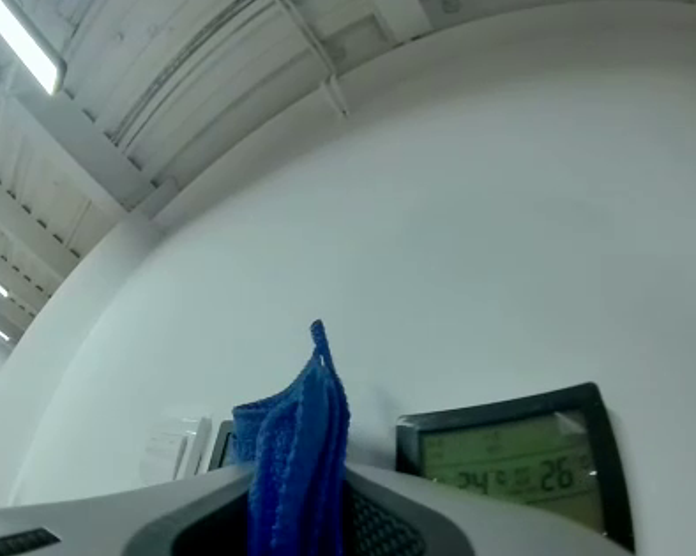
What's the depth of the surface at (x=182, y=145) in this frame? 5.0 ft, roughly.
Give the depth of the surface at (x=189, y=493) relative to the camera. 0.2 ft or so.
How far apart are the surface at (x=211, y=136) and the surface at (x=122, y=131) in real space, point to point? It's about 2.2 ft.
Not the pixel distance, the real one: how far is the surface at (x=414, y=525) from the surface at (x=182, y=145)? approx 6.7 ft
